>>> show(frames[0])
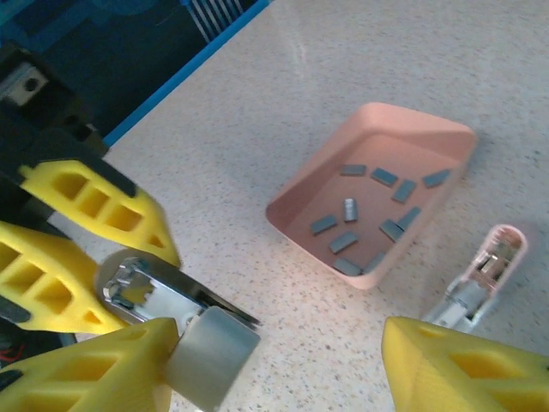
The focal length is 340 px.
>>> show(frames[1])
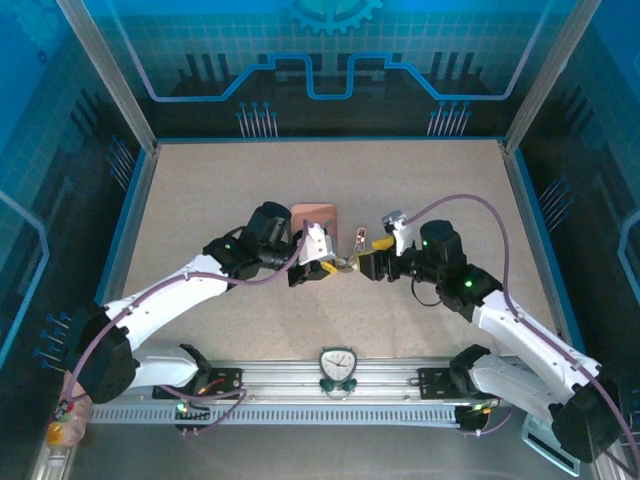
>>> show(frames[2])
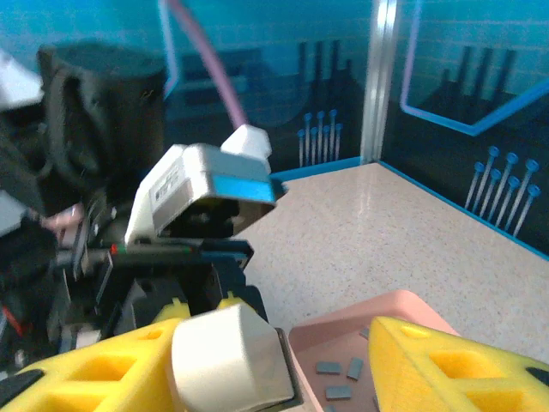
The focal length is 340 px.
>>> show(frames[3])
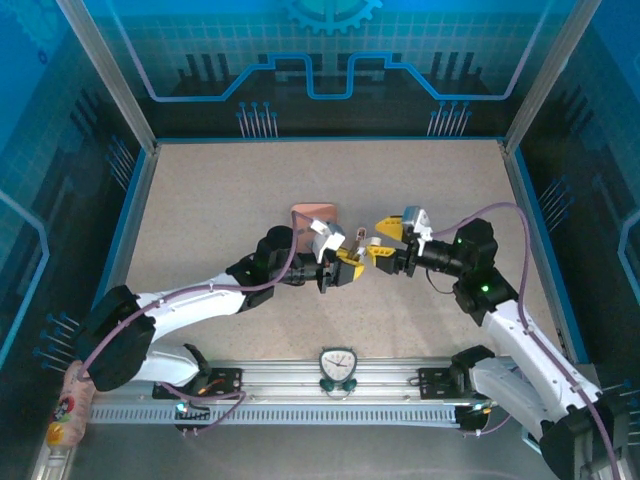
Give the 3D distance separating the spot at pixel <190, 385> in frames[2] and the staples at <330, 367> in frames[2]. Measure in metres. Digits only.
0.358
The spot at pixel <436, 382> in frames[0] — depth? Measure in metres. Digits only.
0.064
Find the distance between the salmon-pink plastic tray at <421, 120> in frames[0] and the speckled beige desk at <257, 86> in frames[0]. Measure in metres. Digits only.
0.309
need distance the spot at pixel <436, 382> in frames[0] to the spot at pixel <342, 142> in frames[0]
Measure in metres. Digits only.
0.330
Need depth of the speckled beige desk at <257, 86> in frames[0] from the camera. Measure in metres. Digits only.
0.560
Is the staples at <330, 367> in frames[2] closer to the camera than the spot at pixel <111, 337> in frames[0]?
no
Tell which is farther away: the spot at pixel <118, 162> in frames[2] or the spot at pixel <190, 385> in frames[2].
spot at pixel <118, 162> in frames[2]
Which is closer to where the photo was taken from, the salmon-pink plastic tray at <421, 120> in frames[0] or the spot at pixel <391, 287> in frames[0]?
spot at pixel <391, 287> in frames[0]
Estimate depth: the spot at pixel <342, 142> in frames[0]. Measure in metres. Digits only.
0.373
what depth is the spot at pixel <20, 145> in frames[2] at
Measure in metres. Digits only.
0.227
